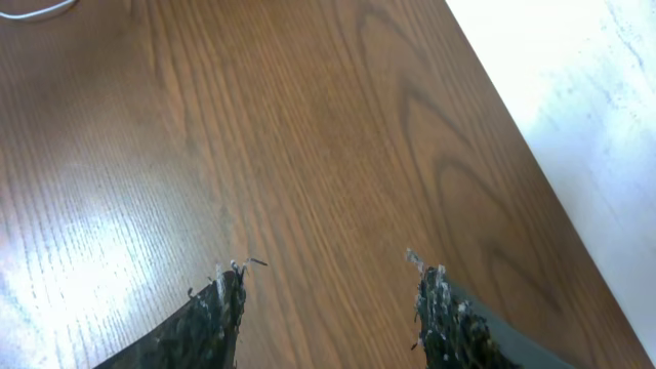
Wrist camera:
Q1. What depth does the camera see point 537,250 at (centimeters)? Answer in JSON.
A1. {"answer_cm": 36.9}

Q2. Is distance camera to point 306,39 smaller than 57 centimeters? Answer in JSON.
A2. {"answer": true}

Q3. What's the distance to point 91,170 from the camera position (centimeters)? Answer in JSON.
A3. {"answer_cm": 33.0}

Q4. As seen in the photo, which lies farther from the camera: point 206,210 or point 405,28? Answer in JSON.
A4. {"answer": "point 405,28"}

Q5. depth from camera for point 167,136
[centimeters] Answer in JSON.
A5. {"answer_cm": 34.4}

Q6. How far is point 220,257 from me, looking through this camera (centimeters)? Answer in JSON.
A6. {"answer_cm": 32.9}

